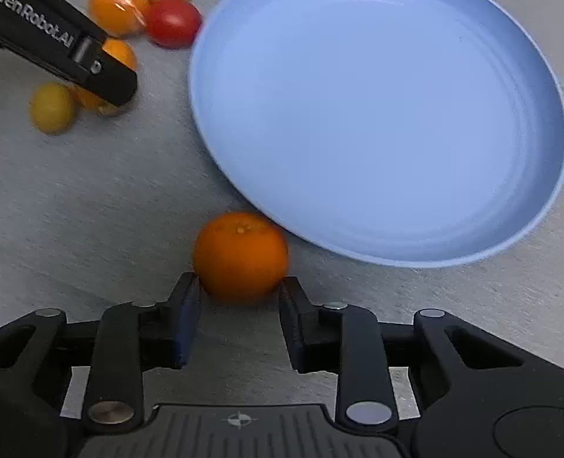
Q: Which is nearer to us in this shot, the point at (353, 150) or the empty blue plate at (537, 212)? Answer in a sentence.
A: Between the point at (353, 150) and the empty blue plate at (537, 212), the lens is nearest to the empty blue plate at (537, 212).
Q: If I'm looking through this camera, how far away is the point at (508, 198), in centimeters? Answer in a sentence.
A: Relative to the camera, the point at (508, 198) sits at a depth of 20 centimeters.
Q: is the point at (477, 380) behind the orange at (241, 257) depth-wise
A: no
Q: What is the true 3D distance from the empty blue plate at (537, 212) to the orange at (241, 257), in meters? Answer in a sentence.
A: The 3D distance between the empty blue plate at (537, 212) and the orange at (241, 257) comes to 0.13 meters.
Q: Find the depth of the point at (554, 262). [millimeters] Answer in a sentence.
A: In camera coordinates, the point at (554, 262) has a depth of 193 millimeters.
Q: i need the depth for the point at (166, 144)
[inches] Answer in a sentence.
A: The point at (166, 144) has a depth from the camera of 8 inches.
